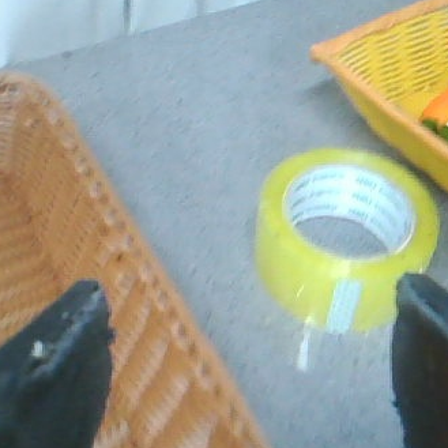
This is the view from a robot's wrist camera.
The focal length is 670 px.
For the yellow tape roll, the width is 4 in.
